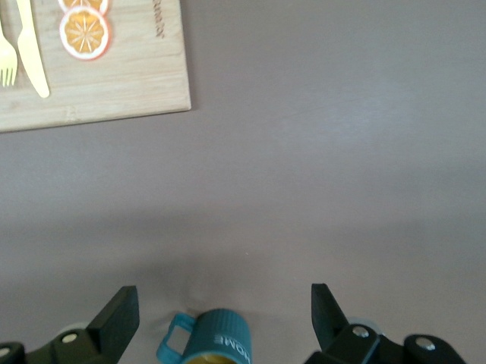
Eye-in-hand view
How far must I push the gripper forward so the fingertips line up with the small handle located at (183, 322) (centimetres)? roughly 18.1 centimetres
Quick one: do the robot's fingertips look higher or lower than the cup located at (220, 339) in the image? higher
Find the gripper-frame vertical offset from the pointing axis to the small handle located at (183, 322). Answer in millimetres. down by 133 millimetres
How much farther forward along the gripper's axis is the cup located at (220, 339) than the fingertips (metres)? roughly 0.130 metres
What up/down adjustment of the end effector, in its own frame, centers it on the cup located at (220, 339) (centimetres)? down by 12.0 centimetres
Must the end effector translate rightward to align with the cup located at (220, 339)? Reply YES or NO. NO
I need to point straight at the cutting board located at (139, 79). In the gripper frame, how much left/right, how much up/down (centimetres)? left by 11.2 centimetres, then up by 16.1 centimetres
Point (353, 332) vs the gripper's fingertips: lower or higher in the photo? lower
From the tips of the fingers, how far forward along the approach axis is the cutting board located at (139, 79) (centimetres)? roughly 20.3 centimetres
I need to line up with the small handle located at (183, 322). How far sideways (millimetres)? left by 63 millimetres
